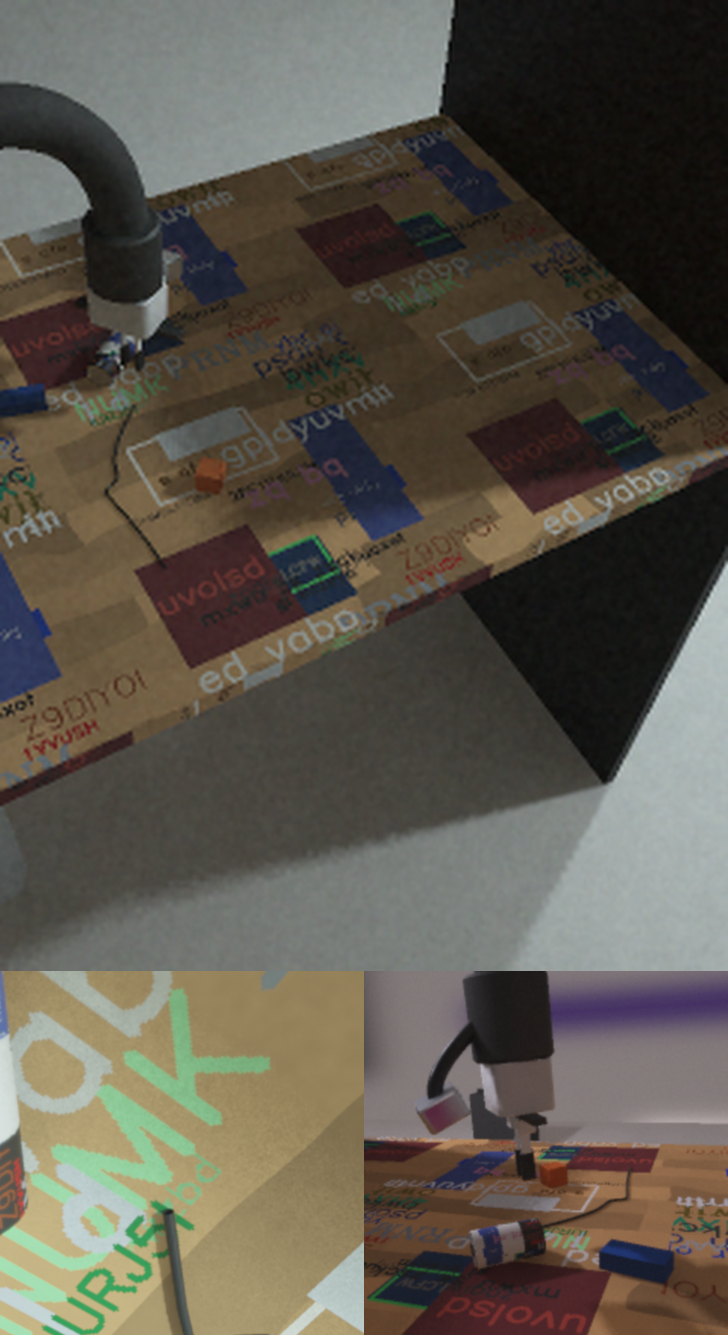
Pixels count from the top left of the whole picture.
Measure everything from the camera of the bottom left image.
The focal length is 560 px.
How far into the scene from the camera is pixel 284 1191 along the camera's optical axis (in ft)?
0.474

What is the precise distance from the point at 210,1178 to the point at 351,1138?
0.116 ft

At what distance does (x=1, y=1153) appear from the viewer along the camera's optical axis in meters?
0.106

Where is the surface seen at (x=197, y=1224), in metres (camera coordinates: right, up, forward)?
(0.004, -0.018, 0.146)

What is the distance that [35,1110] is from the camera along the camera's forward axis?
0.128 meters

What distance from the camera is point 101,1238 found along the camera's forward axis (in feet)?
0.476

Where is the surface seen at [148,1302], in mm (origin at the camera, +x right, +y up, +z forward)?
(-9, -41, 155)

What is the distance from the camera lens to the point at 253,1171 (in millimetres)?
141

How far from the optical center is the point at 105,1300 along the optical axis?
15.4 centimetres

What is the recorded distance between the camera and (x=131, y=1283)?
5.99 inches

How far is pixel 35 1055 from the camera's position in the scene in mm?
123

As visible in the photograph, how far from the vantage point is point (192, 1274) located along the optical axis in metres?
0.153

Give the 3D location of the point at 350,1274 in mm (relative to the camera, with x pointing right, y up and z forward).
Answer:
(46, -33, 158)
